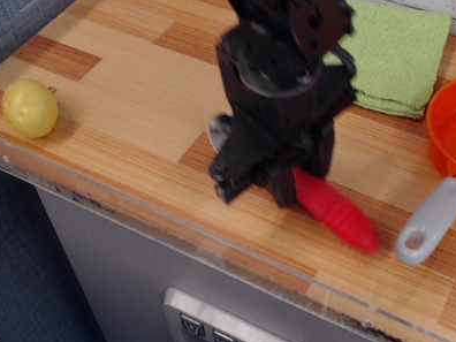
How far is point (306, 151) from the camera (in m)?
0.423
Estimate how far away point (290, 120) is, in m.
0.361
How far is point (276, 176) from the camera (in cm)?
38.1
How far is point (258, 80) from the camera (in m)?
0.335
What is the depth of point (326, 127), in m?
0.391
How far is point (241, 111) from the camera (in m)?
0.380
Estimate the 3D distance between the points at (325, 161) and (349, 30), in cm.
10.7
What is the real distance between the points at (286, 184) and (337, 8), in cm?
12.2
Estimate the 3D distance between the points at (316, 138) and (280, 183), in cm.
3.2
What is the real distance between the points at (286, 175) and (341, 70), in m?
0.066
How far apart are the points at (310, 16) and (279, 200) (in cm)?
14.4
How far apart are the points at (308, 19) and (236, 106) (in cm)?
10.2
